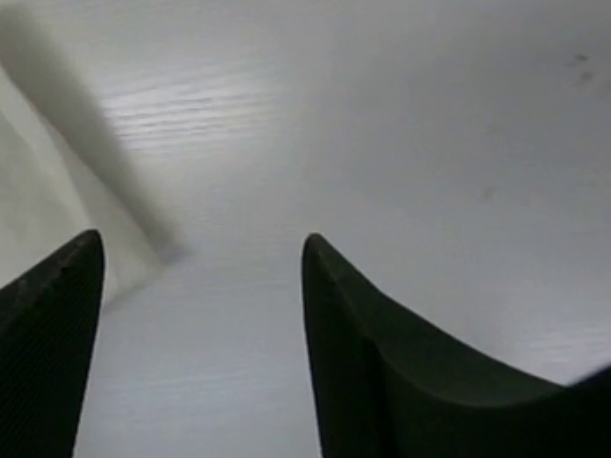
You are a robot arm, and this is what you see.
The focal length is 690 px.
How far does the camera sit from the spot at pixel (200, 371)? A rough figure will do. The depth is 45 cm.
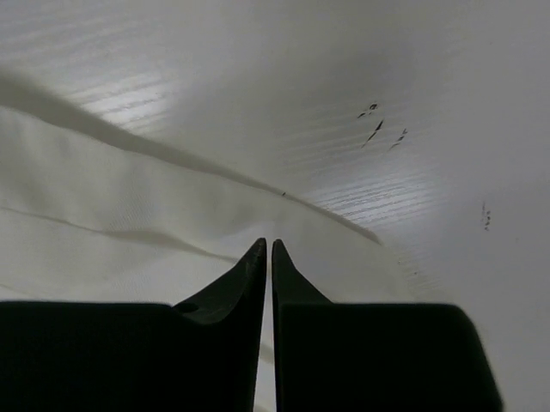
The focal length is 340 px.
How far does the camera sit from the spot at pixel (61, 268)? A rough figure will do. The depth is 17 cm.
